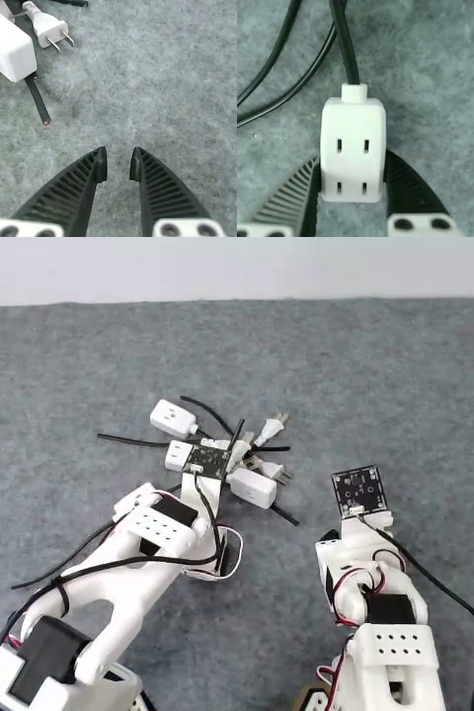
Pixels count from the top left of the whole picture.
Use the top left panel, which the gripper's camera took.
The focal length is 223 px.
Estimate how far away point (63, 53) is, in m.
0.178
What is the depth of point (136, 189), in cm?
15.8
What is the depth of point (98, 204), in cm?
15.3
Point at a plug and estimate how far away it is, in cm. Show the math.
Location: (48, 27)
Edges: (34, 30), (58, 19)
Size in the image = sqrt((58 - 34)^2 + (30 - 19)^2) = 26 px
True size: about 2.0 cm
Depth = focal length * true size / size in the image = 223 * 2.0 / 26 = 17.2 cm
